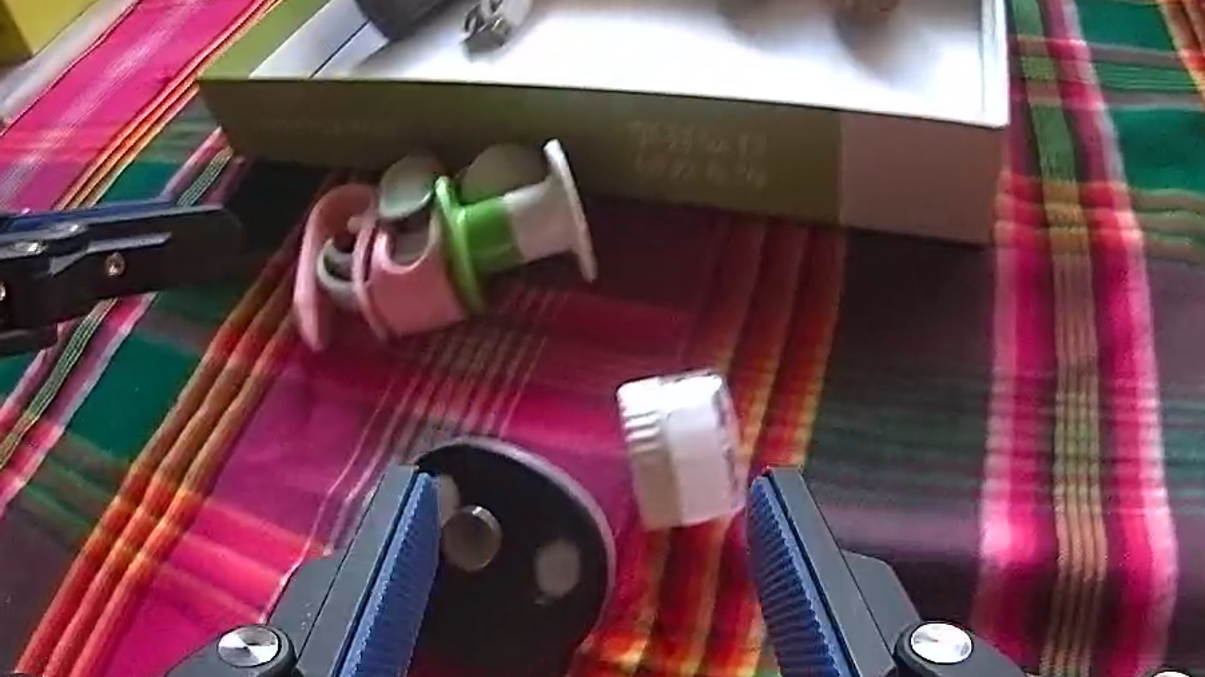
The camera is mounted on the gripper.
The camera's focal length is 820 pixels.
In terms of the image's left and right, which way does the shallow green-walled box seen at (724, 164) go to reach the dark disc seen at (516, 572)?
Left.
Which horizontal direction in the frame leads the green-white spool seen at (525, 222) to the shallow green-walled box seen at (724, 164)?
Right.
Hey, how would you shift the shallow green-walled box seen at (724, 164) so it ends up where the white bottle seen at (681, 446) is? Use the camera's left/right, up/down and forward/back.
Left 17 mm / down 55 mm / back 57 mm.
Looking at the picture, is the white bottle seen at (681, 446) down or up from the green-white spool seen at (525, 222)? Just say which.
Down.
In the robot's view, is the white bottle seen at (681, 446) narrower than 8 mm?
No.
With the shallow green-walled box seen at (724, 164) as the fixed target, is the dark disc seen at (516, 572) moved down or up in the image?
Up.
